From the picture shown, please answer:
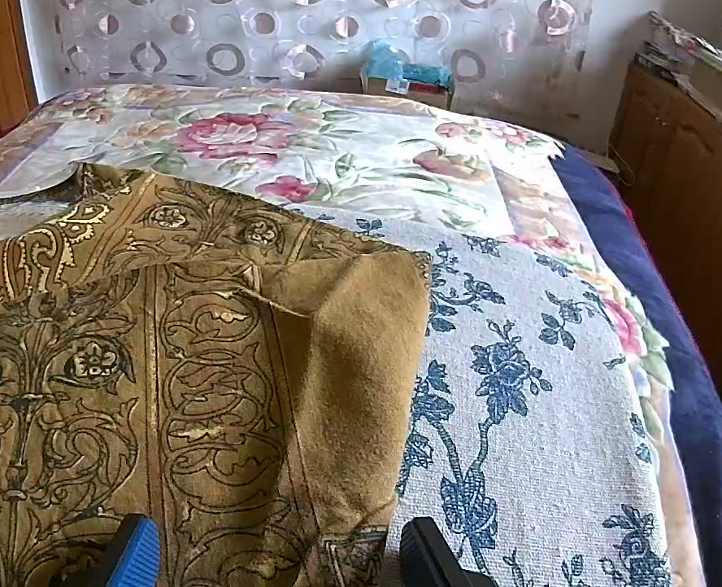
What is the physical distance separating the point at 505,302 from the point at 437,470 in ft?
0.297

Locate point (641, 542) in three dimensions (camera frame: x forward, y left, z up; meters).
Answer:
(0.130, -0.094, -0.073)

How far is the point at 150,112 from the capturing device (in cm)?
108.4

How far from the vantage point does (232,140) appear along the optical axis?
963 mm

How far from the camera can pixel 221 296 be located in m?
0.165

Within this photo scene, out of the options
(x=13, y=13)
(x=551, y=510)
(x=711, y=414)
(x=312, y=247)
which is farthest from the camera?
(x=13, y=13)

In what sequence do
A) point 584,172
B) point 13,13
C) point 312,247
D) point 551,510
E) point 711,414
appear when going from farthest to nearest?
point 13,13 > point 584,172 > point 711,414 > point 312,247 > point 551,510

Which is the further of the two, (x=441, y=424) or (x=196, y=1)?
(x=196, y=1)

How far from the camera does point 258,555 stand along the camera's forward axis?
0.104 meters

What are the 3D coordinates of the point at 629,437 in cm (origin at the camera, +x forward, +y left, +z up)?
(16.3, -10.2, -4.7)

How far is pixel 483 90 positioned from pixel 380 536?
6.115 feet

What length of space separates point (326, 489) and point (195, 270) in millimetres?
95

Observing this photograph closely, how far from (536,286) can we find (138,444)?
17.7 centimetres

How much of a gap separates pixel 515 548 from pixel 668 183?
1620mm

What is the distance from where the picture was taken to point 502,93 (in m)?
1.720

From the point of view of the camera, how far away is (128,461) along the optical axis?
0.118 metres

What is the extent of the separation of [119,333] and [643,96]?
75.18 inches

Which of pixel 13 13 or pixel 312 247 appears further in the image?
pixel 13 13

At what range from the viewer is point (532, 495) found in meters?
0.139

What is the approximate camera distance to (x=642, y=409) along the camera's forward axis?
0.525 meters

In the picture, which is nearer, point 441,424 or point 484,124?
point 441,424

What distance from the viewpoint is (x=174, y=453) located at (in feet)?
0.400

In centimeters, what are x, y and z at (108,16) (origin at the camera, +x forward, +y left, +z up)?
(157.7, 89.5, 114.0)
